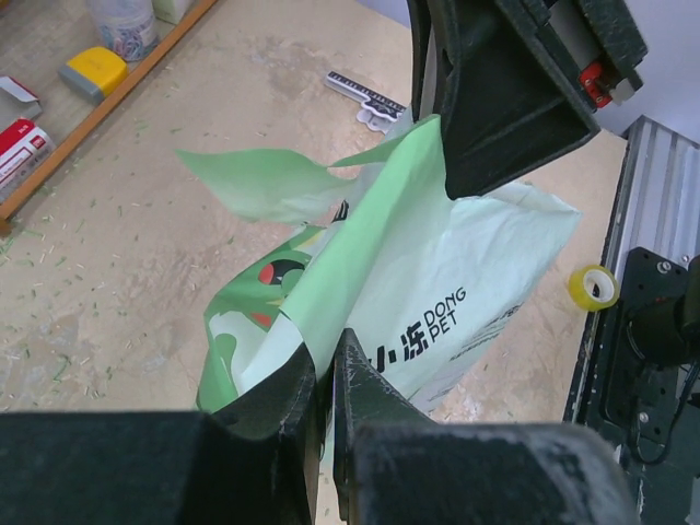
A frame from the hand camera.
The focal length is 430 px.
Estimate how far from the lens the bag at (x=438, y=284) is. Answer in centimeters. Roughly 18.2 centimeters.
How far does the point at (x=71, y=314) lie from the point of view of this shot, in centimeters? Roughly 35.5 centimeters.
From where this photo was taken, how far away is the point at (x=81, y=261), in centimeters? Roughly 37.1 centimeters.
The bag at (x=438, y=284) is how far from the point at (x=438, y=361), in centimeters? Roughly 3.2 centimeters.
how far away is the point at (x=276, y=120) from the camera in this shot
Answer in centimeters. Roughly 45.7 centimeters.
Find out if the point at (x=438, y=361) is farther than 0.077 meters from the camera Yes.
